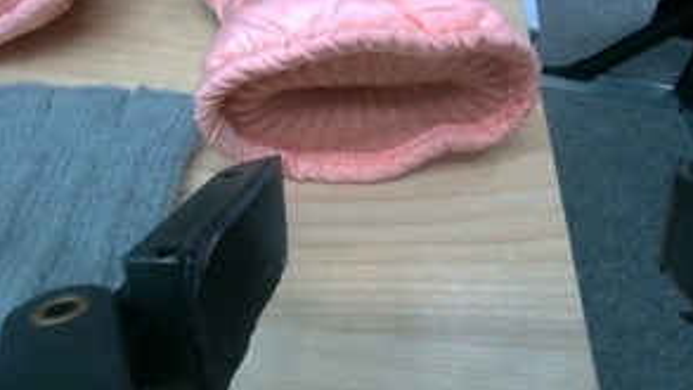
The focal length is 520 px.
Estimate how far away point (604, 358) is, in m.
0.778
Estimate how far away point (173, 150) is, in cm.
15.2
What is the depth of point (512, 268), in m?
0.146
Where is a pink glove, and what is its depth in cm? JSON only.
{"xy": [370, 69], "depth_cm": 13.6}
